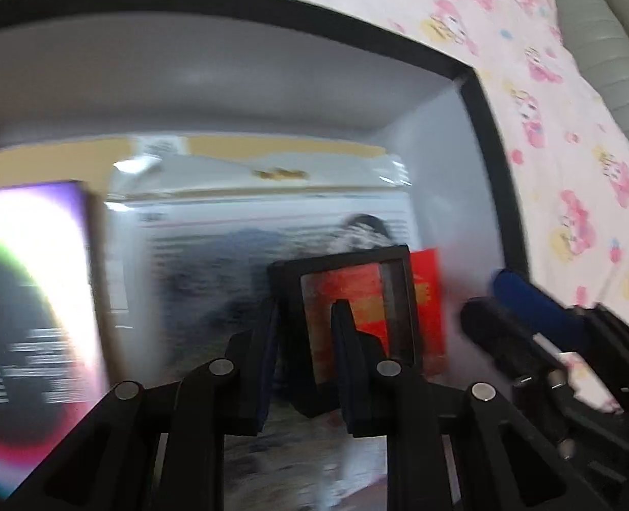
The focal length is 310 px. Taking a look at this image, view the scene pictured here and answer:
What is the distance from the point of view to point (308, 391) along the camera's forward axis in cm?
12.4

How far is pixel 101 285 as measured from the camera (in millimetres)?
103

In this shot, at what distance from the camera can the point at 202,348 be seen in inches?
4.85

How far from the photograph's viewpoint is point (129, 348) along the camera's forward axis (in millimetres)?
107

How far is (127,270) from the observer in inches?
4.32

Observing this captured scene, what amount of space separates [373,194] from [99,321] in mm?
157

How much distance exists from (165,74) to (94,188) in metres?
0.058

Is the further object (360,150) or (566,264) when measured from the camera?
(566,264)

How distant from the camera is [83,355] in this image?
93 mm

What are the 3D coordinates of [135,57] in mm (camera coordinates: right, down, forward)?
(-70, -77, 90)

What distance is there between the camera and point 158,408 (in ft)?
0.220

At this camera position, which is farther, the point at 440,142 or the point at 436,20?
the point at 436,20

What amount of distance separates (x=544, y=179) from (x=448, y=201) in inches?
9.06

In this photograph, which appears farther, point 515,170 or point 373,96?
point 515,170

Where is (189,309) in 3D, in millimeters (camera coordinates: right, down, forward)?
(-52, 23, 122)

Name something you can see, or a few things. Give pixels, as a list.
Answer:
- small black-framed square case [357, 304]

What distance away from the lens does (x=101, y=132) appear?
0.390 feet

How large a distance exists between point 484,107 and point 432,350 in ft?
0.484
